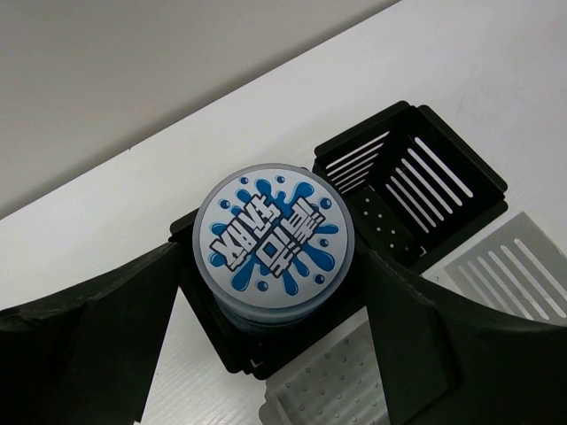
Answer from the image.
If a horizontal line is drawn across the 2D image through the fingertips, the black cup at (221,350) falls below it.
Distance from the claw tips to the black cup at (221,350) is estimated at 4.7 cm.
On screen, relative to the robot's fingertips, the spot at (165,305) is lower.
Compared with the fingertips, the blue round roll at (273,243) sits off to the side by 0.2 cm to the right.
